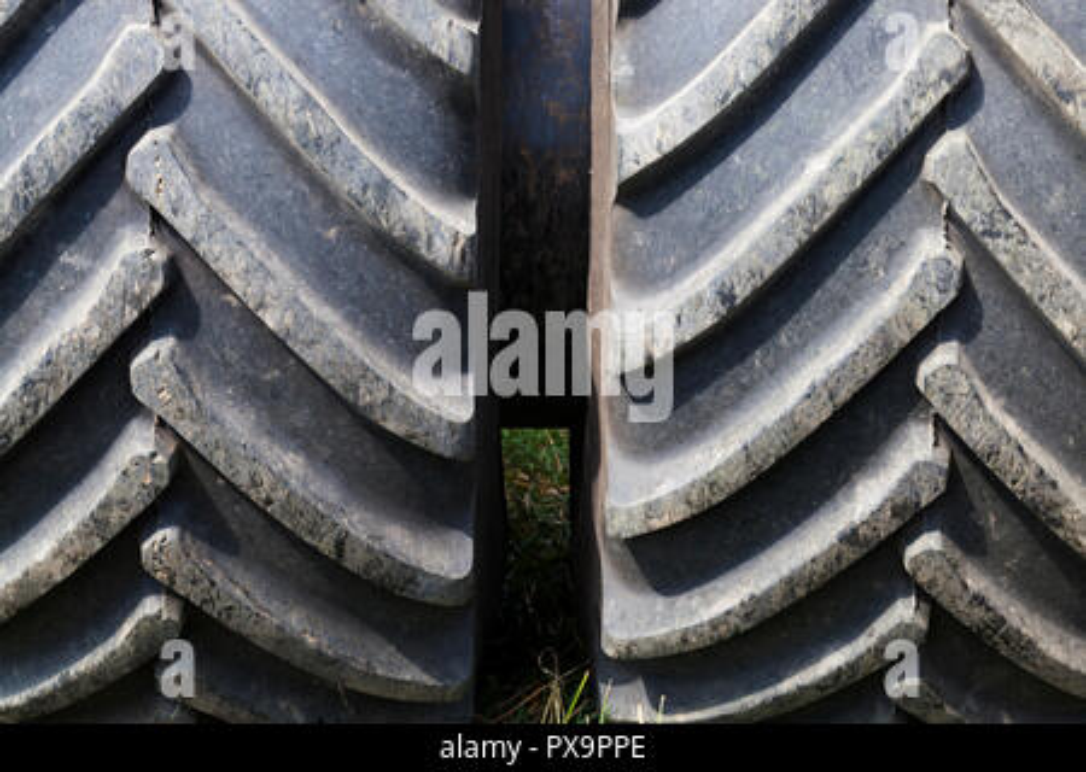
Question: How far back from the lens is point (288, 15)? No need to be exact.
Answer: 1.9m

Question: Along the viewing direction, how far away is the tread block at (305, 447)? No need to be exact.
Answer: 2.0m

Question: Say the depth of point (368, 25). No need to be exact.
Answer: 1.9m

